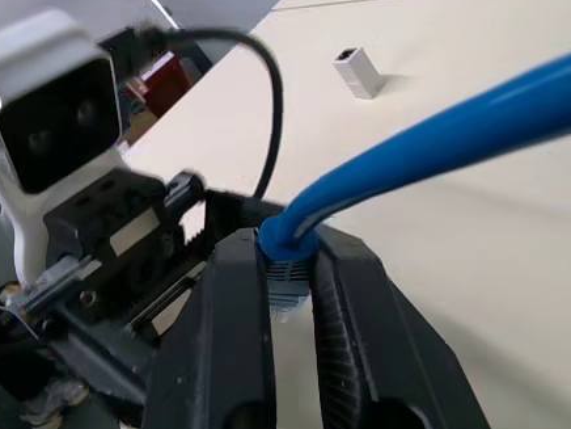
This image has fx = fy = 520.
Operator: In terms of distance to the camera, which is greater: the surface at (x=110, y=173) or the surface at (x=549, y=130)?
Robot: surface at (x=110, y=173)
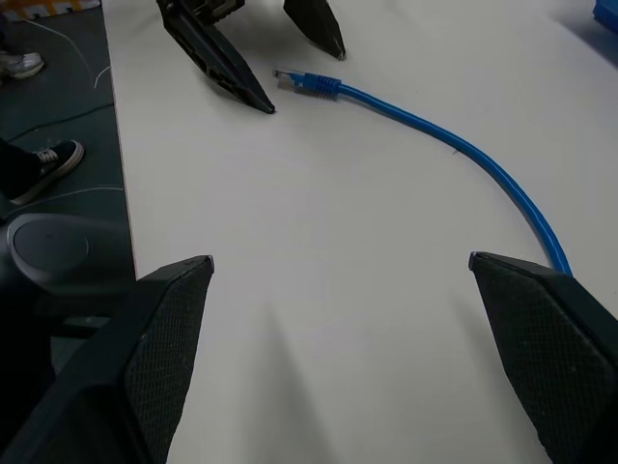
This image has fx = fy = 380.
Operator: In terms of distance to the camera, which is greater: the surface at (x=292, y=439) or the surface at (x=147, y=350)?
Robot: surface at (x=292, y=439)
